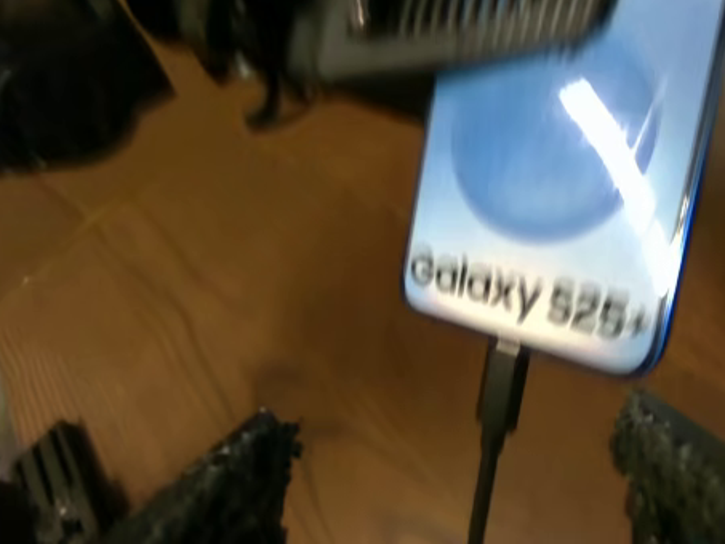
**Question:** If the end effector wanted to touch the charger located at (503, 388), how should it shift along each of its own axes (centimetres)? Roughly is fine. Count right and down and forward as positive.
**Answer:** [2, 2, 4]

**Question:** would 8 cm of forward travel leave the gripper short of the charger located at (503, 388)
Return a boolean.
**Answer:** false

